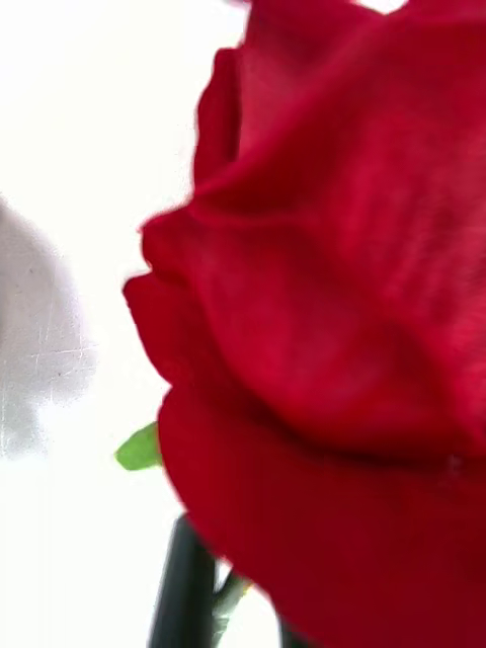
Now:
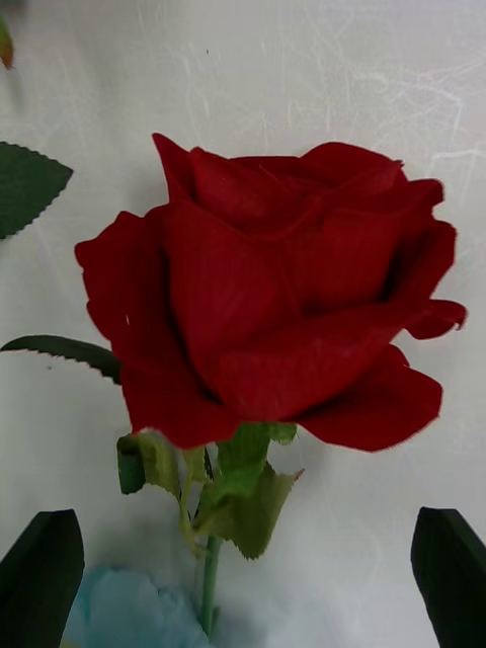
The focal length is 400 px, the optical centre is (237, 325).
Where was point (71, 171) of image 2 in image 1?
out of view
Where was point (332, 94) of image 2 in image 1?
out of view
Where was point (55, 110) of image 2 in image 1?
out of view
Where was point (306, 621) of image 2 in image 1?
out of view
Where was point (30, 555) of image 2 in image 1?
on the gripper
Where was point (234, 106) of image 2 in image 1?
out of view
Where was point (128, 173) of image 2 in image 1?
out of view
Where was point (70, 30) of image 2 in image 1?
out of view
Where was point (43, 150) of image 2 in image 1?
out of view
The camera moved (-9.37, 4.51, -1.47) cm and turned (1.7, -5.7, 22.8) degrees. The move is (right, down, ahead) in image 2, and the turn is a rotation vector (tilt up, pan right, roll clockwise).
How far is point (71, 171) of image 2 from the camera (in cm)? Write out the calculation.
Same point in image 1: out of view, so can't triangulate
Depth ~ 12.0 cm
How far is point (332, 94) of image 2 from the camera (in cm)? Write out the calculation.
Same point in image 1: out of view, so can't triangulate
Depth ~ 11.1 cm
